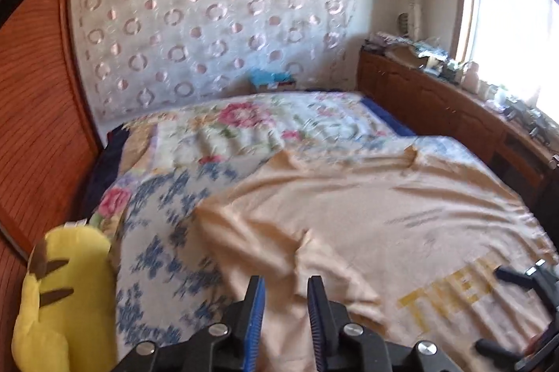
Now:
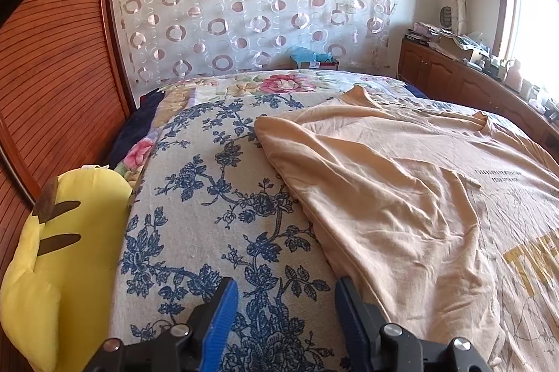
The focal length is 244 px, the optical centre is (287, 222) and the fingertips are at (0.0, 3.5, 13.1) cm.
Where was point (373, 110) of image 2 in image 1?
[295, 174]
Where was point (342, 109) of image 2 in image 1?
[267, 180]
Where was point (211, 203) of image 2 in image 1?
[170, 280]
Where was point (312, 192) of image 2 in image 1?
[234, 272]
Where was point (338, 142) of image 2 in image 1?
[257, 222]
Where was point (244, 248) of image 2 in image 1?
[193, 312]
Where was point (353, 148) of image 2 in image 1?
[267, 227]
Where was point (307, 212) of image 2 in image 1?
[230, 287]
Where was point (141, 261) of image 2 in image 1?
[130, 323]
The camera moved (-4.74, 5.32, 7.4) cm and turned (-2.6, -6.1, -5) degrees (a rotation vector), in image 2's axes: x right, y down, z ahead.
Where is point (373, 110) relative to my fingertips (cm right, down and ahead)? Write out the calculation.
In image 1: (295, 174)
Lens distortion: too large to triangulate
Estimated depth: about 24.7 cm
Right of the camera: about 9.9 cm
Down from the camera: about -12.9 cm
From the fingertips = (right, down, depth) - fingertips = (9.9, -12.9, 24.7) - (0.0, 3.5, 13.1) = (9.9, -16.4, 11.6) cm
Between the fingers? no
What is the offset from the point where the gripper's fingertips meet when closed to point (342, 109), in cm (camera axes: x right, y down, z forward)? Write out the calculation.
In image 1: (267, 180)
Lens distortion: too large to triangulate
Estimated depth: about 24.1 cm
Right of the camera: about 6.0 cm
Down from the camera: about -12.3 cm
From the fingertips = (right, down, depth) - fingertips = (6.0, -12.3, 24.1) - (0.0, 3.5, 13.1) = (6.0, -15.8, 11.0) cm
Between the fingers? no
